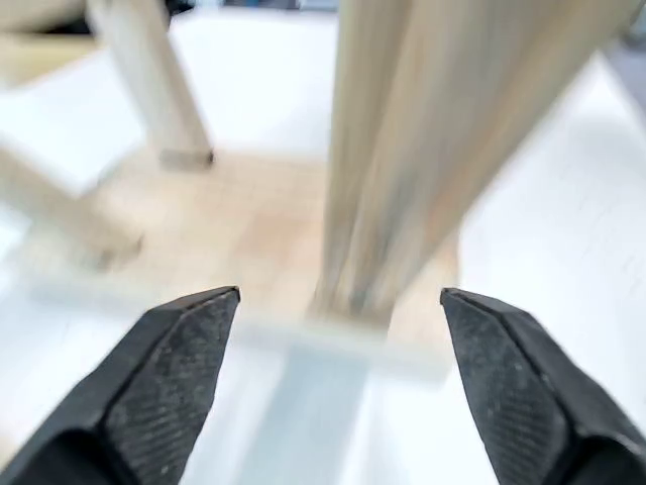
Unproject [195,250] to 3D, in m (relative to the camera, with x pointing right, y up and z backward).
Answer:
(-0.081, 0.010, -0.179)

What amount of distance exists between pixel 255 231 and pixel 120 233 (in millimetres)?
73

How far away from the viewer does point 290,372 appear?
0.487ft

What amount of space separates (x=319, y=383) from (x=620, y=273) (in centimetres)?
19.9

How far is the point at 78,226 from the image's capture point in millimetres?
152

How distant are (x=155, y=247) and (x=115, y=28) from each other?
0.371 ft

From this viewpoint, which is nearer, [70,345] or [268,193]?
[70,345]

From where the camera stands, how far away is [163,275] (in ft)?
0.553

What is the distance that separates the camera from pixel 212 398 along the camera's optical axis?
3.22 inches

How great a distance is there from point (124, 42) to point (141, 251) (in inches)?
4.34

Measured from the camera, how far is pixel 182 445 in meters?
0.067

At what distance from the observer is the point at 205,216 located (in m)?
0.196

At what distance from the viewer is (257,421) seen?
135mm

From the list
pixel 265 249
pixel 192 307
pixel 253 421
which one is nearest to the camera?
pixel 192 307

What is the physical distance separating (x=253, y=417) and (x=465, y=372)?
97 mm

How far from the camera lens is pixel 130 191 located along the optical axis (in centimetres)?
21.1

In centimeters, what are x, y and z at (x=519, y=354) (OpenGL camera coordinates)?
(3.7, -1.7, -6.1)

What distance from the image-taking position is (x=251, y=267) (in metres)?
0.173

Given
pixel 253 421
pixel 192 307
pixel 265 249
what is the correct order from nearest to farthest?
pixel 192 307 → pixel 253 421 → pixel 265 249

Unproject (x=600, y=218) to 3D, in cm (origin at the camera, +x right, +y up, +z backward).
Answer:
(19.5, 3.5, -22.3)

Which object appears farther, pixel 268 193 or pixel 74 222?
pixel 268 193

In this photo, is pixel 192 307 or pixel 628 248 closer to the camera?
pixel 192 307

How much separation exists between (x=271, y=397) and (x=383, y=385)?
5.3 cm
